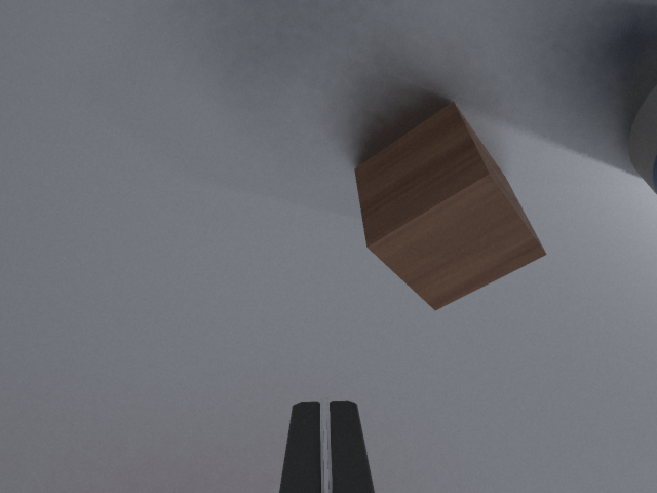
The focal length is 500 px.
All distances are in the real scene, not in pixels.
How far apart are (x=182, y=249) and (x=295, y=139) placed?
6.1cm

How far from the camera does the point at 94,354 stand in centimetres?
22.0

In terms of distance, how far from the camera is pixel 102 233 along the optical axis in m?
0.172

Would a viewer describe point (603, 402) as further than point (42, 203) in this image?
Yes

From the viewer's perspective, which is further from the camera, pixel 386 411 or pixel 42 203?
pixel 386 411

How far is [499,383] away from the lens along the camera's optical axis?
0.256 m

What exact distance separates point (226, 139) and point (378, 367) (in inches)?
5.44

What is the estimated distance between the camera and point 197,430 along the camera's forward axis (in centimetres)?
27.2

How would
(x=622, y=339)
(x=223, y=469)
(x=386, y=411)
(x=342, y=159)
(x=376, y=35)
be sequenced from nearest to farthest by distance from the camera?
(x=376, y=35) < (x=342, y=159) < (x=622, y=339) < (x=386, y=411) < (x=223, y=469)

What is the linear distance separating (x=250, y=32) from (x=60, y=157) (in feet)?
0.232

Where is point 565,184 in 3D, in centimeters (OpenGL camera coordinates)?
(8.0, 2.1, -16.8)

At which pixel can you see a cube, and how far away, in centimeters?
(443, 211), 12.6 centimeters

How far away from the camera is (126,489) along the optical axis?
12.60 inches

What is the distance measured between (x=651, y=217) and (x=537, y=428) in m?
0.164

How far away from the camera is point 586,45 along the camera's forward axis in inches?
5.34

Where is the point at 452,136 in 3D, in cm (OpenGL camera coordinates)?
(3.4, 3.0, -13.6)

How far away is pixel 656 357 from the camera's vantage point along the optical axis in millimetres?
247

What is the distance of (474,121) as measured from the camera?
0.492ft
